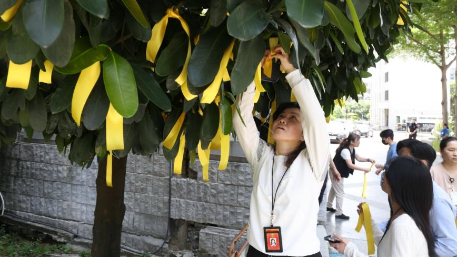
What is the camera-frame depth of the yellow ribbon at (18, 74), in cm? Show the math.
Opposite edges: (30, 60), (25, 89)
Actual size across the view ~ 5.4 cm
Apparent size = sqrt((30 - 25)**2 + (89 - 60)**2) = 29 px
Focal length ~ 400 px
Distance = focal length * actual size / apparent size = 400 * 5.4 / 29 = 74.5 cm
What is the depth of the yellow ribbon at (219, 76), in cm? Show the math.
Opposite edges: (234, 40), (201, 103)
Actual size across the view ~ 16.2 cm
Apparent size = sqrt((234 - 201)**2 + (103 - 40)**2) = 71 px
Distance = focal length * actual size / apparent size = 400 * 16.2 / 71 = 91.3 cm
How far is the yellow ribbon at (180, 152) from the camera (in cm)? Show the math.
Opposite edges: (182, 133), (177, 174)
Actual size across the view ~ 13.4 cm
Apparent size = sqrt((182 - 177)**2 + (174 - 133)**2) = 41 px
Distance = focal length * actual size / apparent size = 400 * 13.4 / 41 = 130.7 cm
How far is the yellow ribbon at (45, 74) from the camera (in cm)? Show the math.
Opposite edges: (47, 59), (44, 83)
Actual size across the view ~ 4.7 cm
Apparent size = sqrt((47 - 44)**2 + (83 - 59)**2) = 24 px
Distance = focal length * actual size / apparent size = 400 * 4.7 / 24 = 78.3 cm
